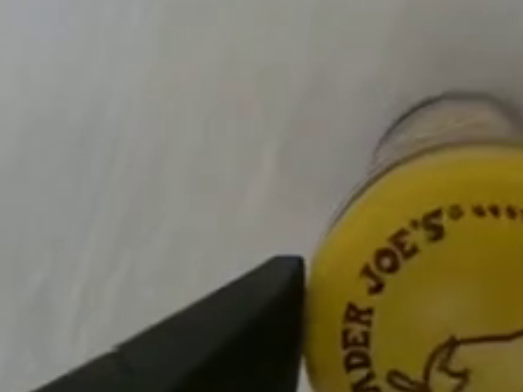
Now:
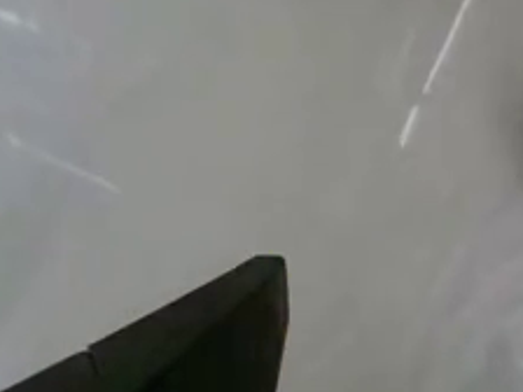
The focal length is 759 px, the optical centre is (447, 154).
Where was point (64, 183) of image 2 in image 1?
out of view
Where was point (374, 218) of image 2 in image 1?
hidden
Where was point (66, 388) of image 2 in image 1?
on the gripper
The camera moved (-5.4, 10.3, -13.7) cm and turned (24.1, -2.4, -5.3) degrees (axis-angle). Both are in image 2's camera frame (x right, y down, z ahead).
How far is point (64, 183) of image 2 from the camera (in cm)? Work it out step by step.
In image 1: out of view, so can't triangulate
Depth ≈ 32.3 cm
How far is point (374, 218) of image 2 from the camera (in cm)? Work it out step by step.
In image 1: hidden, so can't triangulate
Depth ≈ 31.5 cm
